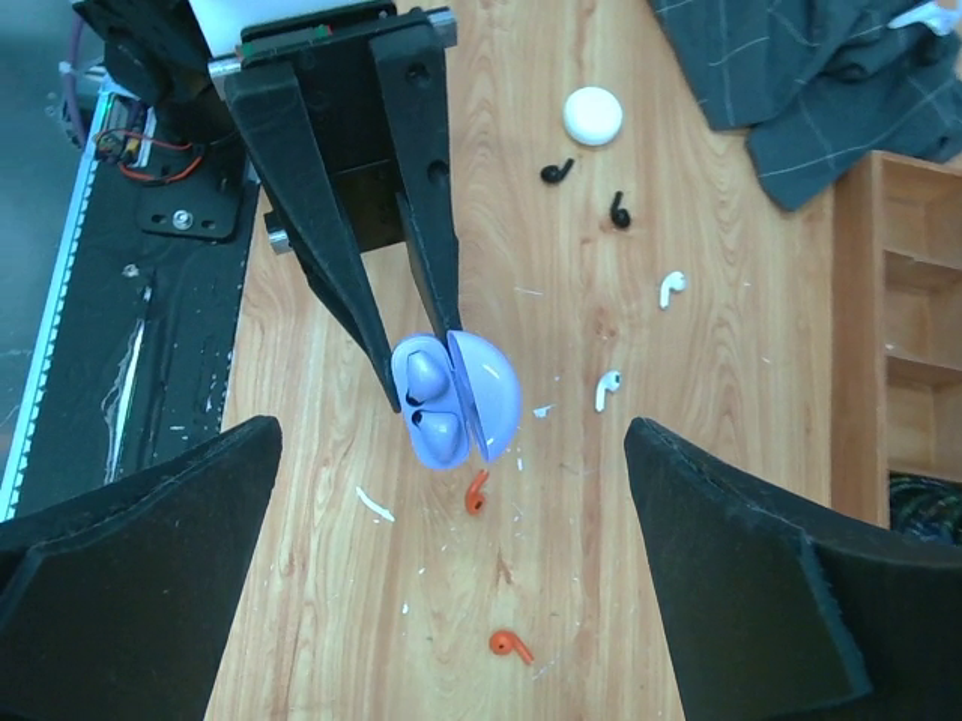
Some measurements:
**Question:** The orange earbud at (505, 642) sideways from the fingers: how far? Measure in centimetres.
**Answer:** 2.6 centimetres right

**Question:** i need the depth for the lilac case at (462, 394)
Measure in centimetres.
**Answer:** ~20.2 centimetres

